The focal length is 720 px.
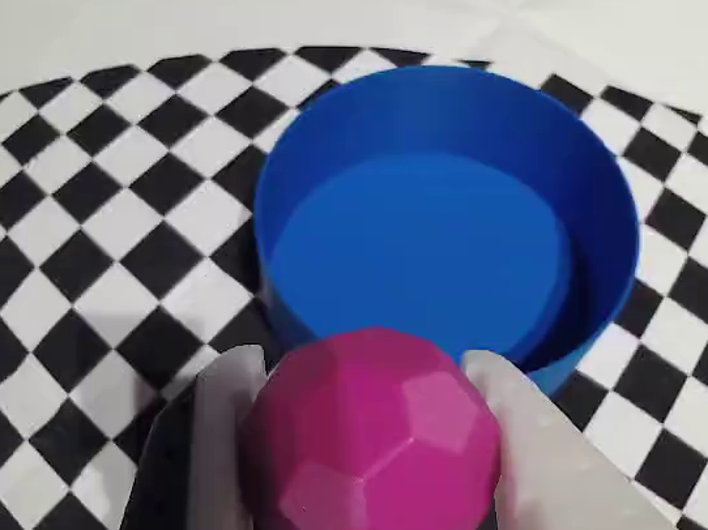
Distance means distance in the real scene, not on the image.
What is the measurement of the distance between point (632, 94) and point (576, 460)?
21.0 centimetres

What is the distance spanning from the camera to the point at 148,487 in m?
0.079

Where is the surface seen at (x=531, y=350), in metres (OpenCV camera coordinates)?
(0.051, 0.025, 0.201)

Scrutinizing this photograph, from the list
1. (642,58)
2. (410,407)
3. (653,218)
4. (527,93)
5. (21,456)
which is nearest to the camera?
(410,407)

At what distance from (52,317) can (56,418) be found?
3.2 cm

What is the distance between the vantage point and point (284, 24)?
0.266m

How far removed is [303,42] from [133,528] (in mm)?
221

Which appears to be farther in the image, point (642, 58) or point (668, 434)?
point (642, 58)

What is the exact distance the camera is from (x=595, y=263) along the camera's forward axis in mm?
205

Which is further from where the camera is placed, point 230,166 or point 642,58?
point 642,58

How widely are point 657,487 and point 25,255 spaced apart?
20.6cm

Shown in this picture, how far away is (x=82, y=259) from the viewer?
0.210m

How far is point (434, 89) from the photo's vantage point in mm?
209

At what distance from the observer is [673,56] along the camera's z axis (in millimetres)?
267

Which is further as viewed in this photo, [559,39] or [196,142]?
[559,39]

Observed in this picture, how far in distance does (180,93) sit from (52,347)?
0.104m

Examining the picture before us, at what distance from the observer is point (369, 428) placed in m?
0.082

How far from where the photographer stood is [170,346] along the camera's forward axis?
198 mm

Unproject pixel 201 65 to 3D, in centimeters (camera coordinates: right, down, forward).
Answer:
(-5.8, -7.4, 25.4)

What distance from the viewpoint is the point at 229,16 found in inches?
10.60

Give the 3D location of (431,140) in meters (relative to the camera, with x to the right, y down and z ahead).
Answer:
(0.025, -0.040, 0.230)

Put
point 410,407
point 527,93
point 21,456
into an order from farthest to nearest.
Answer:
point 527,93 > point 21,456 > point 410,407
